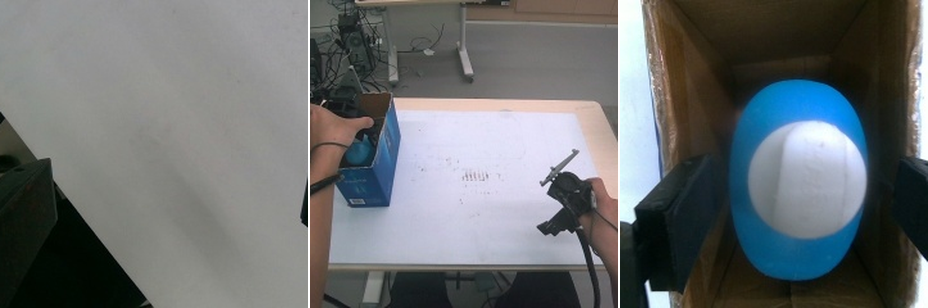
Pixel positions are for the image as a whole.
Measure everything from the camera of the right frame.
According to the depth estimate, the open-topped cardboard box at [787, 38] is 20 centimeters from the camera.
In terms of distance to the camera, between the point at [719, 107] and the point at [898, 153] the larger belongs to the point at [719, 107].
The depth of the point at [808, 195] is 8 centimeters.
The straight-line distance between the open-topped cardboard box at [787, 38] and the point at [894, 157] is 13 centimeters.
